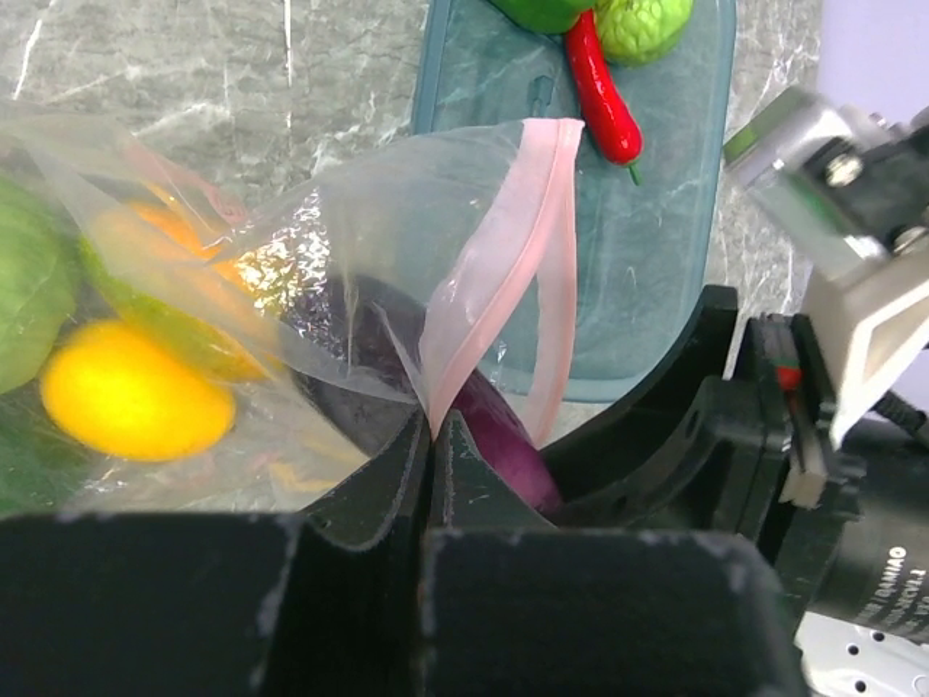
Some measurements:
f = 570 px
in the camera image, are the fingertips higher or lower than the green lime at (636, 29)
lower
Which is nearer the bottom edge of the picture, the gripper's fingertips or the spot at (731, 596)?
the spot at (731, 596)
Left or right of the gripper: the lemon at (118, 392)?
left
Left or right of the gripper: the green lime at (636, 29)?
right
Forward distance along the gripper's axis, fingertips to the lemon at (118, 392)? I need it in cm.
6.3 centimeters
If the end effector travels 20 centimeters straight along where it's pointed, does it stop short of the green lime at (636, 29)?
yep
